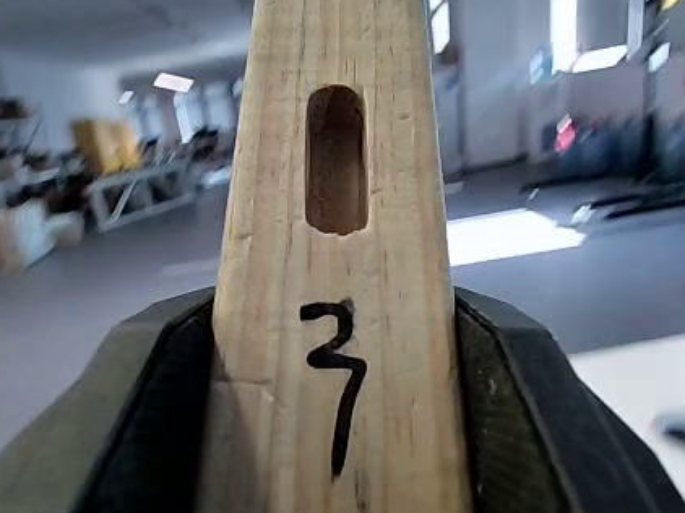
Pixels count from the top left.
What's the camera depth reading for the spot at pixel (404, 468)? Roughly 70 mm
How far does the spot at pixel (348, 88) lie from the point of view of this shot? Roughly 98 mm
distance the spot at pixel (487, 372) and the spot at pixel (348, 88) Roughly 61 mm
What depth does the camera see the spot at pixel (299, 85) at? Roughly 99 mm
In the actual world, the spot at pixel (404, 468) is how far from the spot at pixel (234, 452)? Roughly 24 mm
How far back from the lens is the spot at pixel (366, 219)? Roughly 88 mm
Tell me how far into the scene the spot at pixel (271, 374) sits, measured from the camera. Roughly 75 mm
